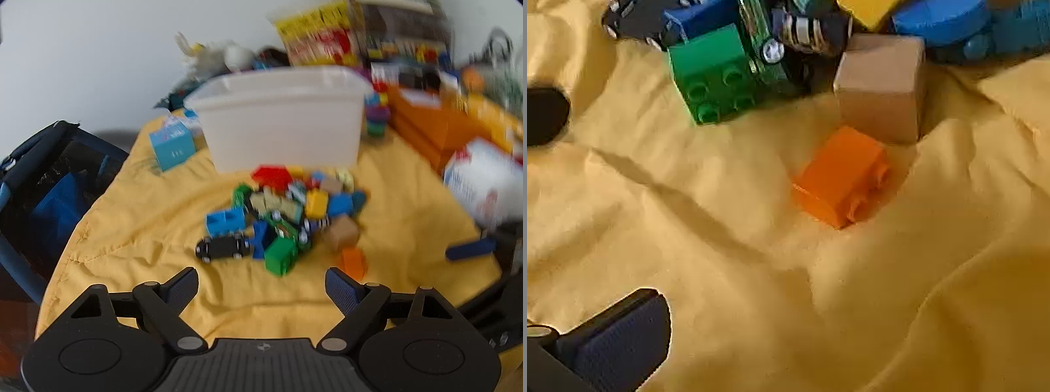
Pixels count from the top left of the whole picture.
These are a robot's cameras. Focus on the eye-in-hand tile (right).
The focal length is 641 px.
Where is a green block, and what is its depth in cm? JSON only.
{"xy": [719, 75], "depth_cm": 25.3}
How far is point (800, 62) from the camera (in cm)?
25.8
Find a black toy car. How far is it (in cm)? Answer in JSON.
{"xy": [637, 19], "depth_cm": 30.7}
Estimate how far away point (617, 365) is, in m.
0.097
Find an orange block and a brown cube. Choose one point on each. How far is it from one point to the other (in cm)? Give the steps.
Orange block: at (840, 176), depth: about 22.2 cm
Brown cube: at (881, 84), depth: about 22.9 cm
Offset across the image: about 3.6 cm
Depth offset = 22.9 - 22.2 = 0.7 cm
Total distance = sqrt(offset across the image^2 + depth offset^2) = sqrt(3.6^2 + 0.7^2) = 3.7 cm
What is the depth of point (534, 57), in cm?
30.8
